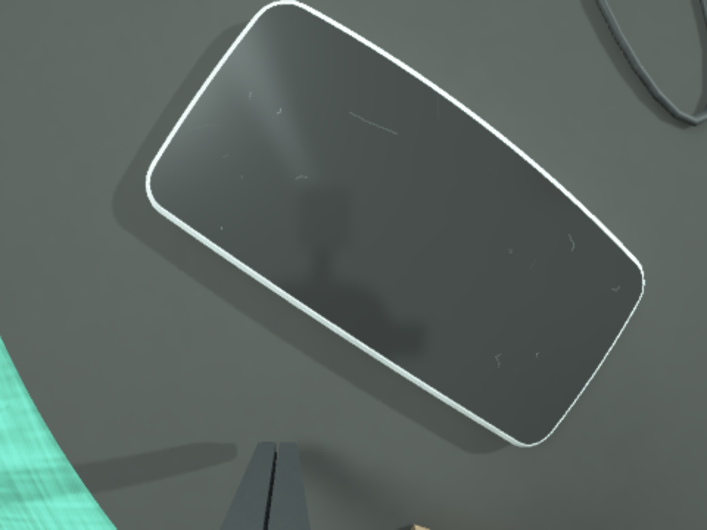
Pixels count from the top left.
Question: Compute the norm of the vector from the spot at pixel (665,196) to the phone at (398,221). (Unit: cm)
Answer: Roughly 10.6 cm

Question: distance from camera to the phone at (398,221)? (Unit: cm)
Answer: Roughly 11.5 cm

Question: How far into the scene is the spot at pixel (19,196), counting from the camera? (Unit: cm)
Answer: Roughly 11.4 cm

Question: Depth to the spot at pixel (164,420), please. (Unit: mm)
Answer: Roughly 126 mm

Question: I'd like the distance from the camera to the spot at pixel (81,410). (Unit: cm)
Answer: Roughly 12.4 cm

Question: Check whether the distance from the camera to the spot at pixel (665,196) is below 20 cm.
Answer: Yes

